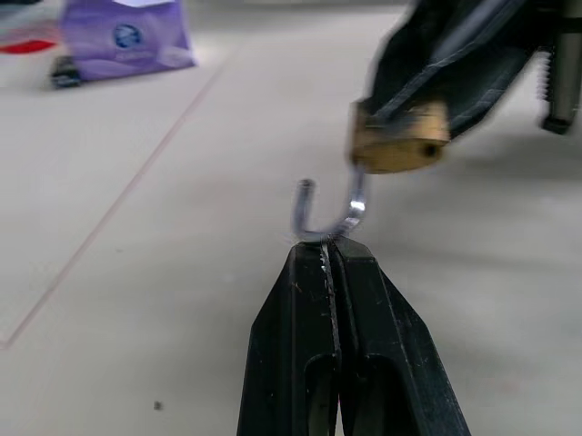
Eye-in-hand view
(1) Under 5 in from the camera, the surface at x=391, y=295?
Solution: Yes
(2) What's the depth of the surface at x=401, y=75 in this frame?
Solution: Approx. 3 in
(3) From the camera, how far is the surface at x=443, y=113?
Solution: Approx. 3 in
